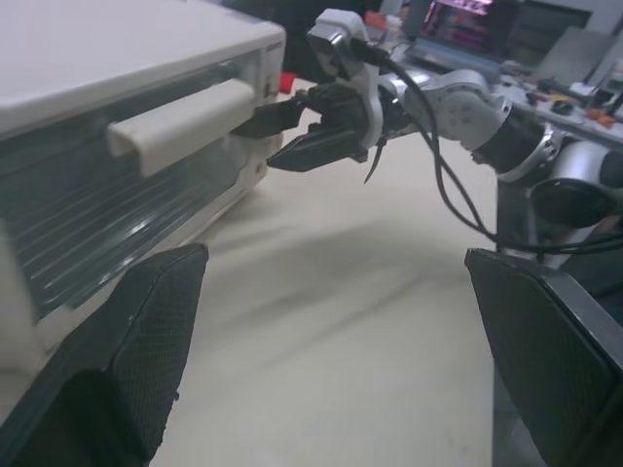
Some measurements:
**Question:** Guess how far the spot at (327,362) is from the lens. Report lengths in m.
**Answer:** I'd say 0.292 metres.

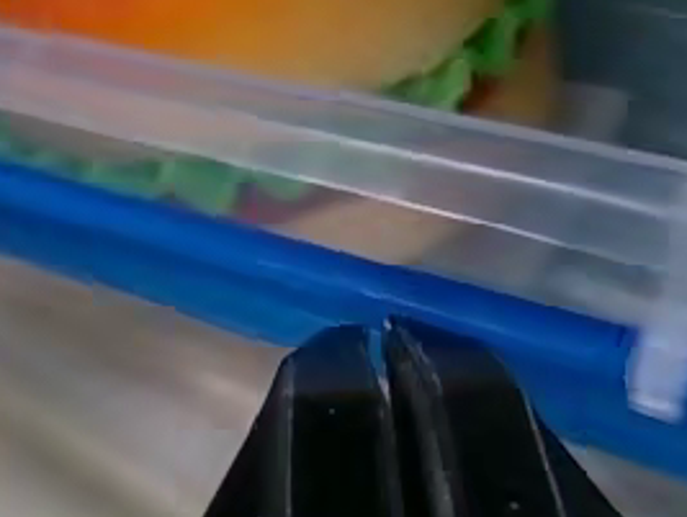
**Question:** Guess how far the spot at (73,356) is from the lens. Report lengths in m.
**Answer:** I'd say 0.205 metres.

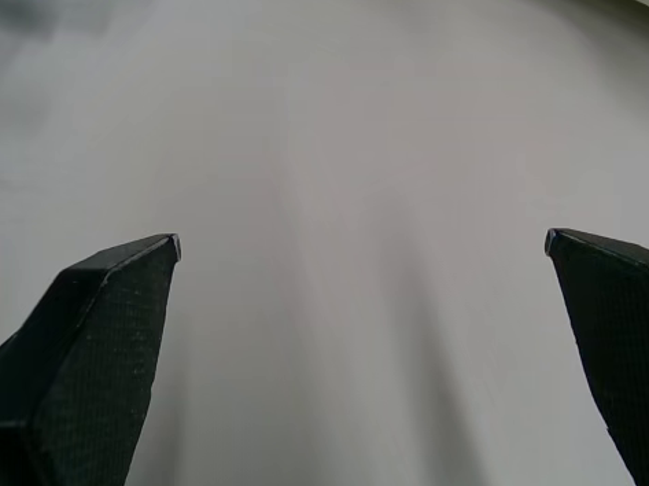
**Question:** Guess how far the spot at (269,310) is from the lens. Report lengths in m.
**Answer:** I'd say 0.180 metres.

